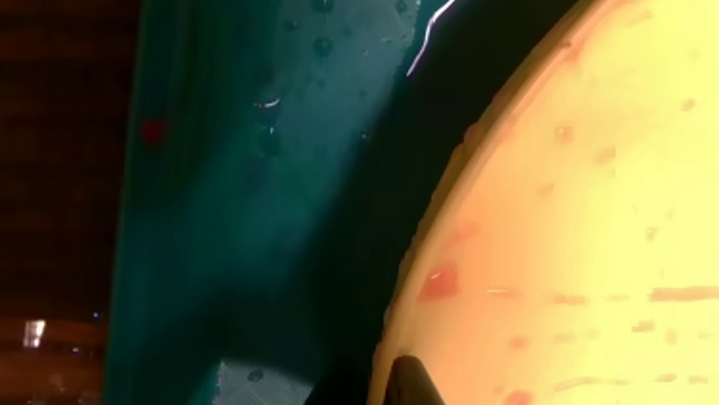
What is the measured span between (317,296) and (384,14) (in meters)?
0.042

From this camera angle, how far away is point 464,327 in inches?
3.85

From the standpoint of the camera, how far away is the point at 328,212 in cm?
9.0

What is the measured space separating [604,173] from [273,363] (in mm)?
58

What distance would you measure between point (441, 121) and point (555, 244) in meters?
0.027

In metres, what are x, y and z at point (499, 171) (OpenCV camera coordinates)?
(0.020, -0.004, 0.089)

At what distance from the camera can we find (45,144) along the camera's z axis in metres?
0.080

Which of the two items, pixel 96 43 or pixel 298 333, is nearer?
pixel 96 43

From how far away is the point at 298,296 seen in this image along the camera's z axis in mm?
94

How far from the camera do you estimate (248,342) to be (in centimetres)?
9.7

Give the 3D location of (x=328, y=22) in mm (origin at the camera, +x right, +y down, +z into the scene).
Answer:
(-4, -23, 79)

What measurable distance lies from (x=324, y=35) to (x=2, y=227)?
49mm

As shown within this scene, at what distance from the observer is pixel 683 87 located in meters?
0.088

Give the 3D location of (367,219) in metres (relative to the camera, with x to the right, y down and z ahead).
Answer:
(0.001, 0.002, 0.091)

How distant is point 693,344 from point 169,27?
0.098m

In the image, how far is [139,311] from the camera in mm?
91

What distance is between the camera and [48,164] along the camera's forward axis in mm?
81

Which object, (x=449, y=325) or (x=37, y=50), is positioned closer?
(x=37, y=50)

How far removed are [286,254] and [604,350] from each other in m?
0.056

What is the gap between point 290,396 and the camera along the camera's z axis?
102mm
